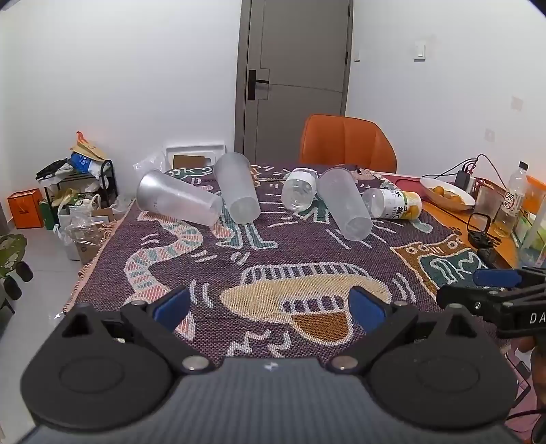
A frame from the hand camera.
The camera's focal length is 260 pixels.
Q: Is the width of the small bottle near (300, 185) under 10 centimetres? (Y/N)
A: Y.
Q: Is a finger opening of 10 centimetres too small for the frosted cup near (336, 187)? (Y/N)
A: N.
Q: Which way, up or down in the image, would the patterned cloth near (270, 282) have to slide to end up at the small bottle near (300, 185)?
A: up
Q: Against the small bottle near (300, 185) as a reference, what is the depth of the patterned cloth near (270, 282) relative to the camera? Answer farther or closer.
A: closer
